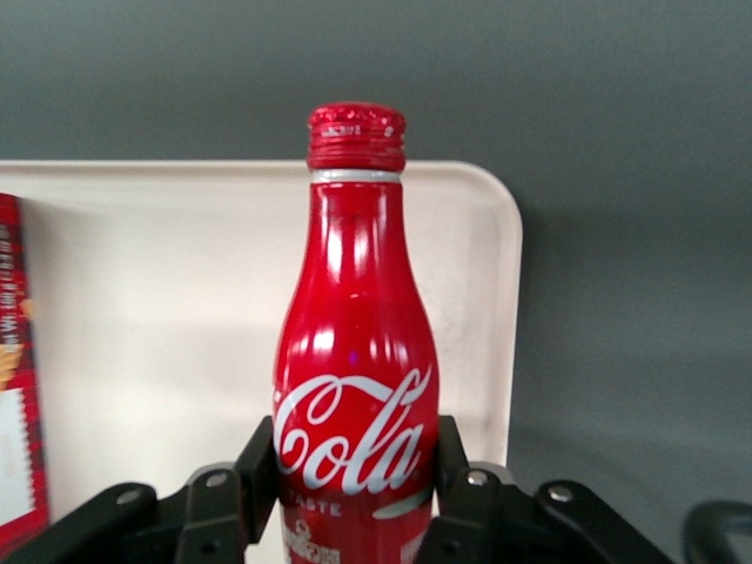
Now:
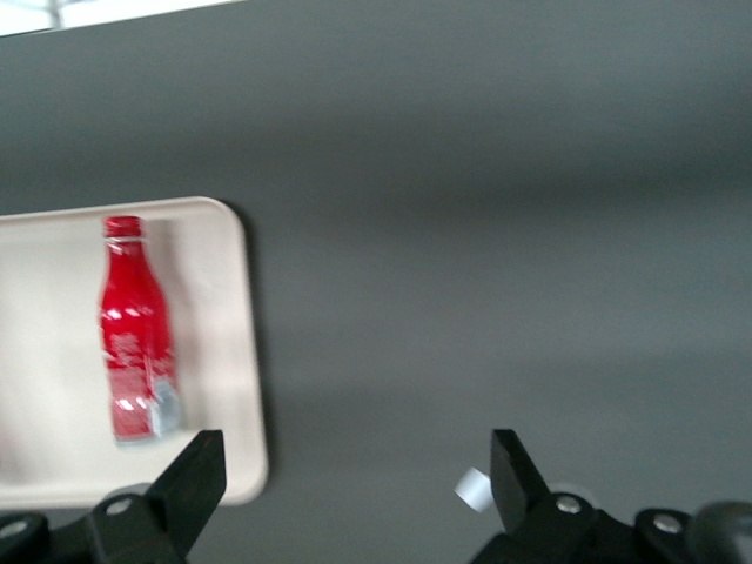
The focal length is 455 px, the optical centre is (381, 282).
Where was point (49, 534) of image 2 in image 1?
on the gripper
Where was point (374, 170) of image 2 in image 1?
out of view
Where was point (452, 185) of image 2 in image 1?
out of view
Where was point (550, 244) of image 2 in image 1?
out of view
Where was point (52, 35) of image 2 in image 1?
out of view
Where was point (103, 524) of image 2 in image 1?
on the gripper
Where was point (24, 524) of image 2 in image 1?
on the gripper
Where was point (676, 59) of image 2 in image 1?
out of view
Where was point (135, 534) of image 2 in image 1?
on the gripper
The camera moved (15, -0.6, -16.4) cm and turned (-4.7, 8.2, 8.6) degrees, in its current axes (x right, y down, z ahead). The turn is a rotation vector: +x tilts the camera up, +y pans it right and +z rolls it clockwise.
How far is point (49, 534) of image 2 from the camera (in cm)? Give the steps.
In image 1: it moves with the camera, so can't triangulate
Depth by eye ≈ 9.5 cm
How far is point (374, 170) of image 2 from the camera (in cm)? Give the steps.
In image 1: out of view, so can't triangulate
Depth by eye ≈ 37.7 cm
